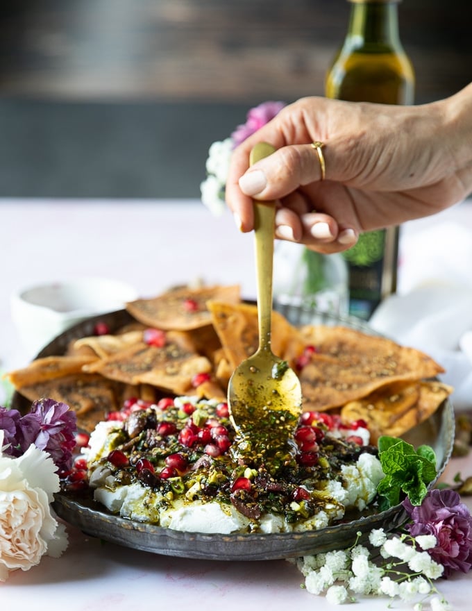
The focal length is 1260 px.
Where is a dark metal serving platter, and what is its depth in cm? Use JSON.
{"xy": [237, 541], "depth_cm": 68.0}
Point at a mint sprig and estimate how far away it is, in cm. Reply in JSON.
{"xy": [404, 471], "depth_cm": 72.7}
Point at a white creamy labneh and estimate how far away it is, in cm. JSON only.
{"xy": [220, 482], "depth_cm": 71.6}
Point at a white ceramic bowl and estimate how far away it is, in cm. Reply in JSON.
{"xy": [64, 307], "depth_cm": 108.7}
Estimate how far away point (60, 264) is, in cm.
140.0
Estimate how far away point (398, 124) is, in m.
0.895
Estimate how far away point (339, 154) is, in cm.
89.2
